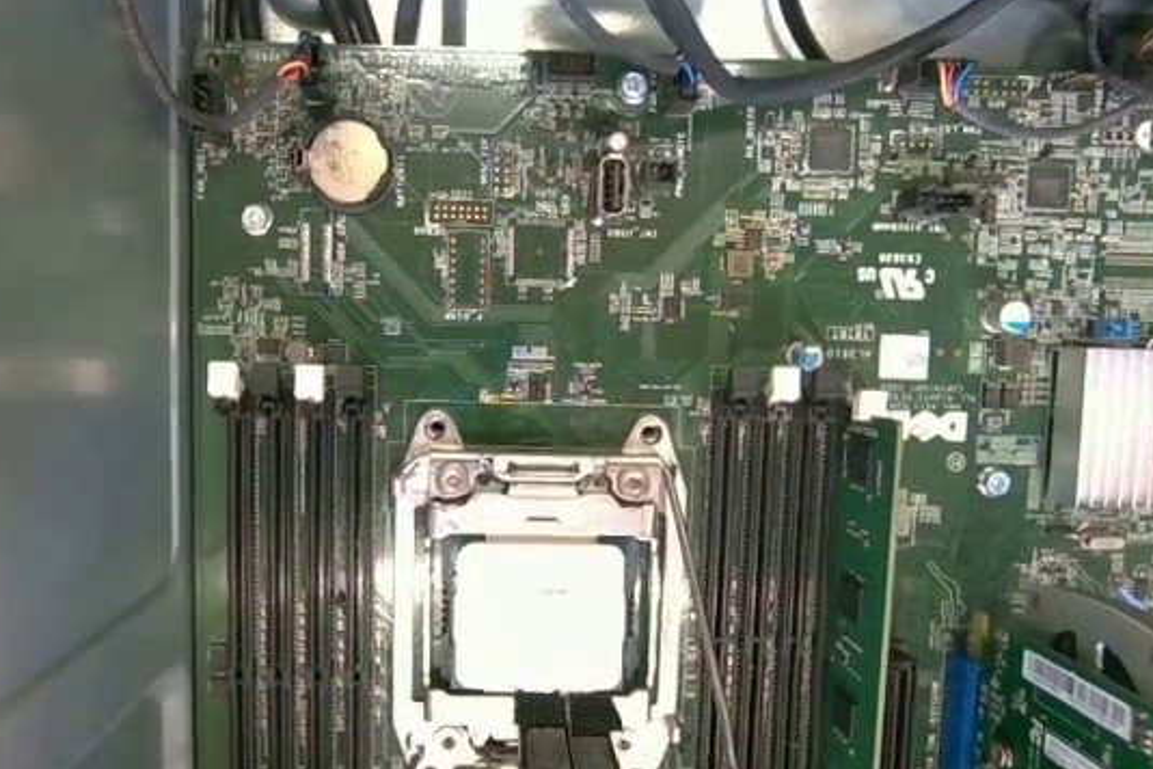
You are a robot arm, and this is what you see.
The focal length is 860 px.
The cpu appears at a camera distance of 0.222 meters.
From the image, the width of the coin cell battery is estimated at 0.020 meters.
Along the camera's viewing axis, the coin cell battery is 0.213 meters out.
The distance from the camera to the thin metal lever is 0.230 meters.
